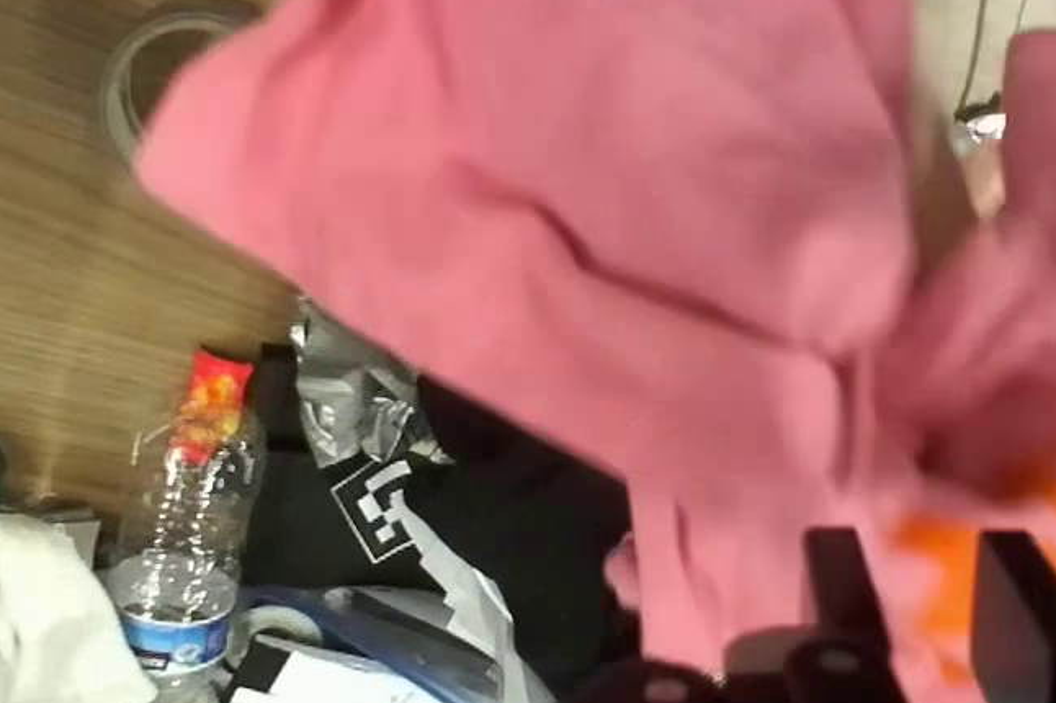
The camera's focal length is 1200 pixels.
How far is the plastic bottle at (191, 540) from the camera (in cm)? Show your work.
Actual size ≈ 6.7 cm
Endpoints: (122, 526), (239, 551)
Size in the image = √((239 − 122)² + (551 − 526)²) = 120 px
Depth = focal length × actual size / size in the image = 1200 × 6.7 / 120 = 67.0 cm
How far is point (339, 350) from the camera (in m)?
0.631
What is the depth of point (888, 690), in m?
0.122
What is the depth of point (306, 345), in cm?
63.8
